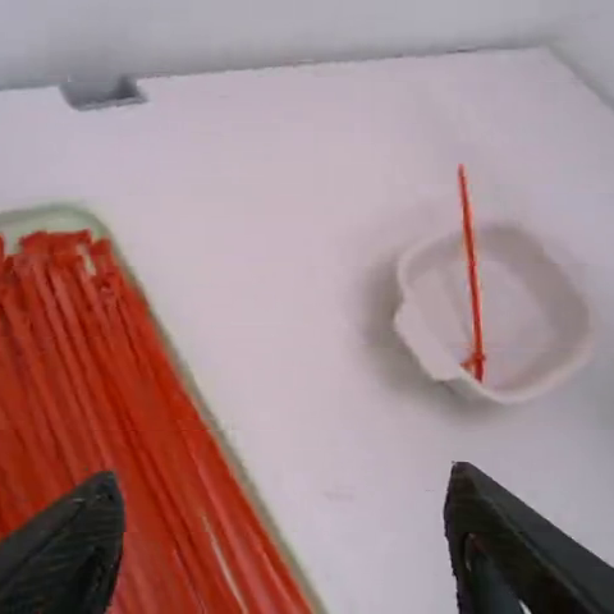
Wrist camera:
Is the gripper's horizontal pixel coordinate smaller or larger than the small grey bracket at 97,92's, when x is measured from the right edge of the camera image?
=> Smaller.
If the camera had to dodge the shallow white dish at 546,358, which way should it dodge, left or right?
=> Left.
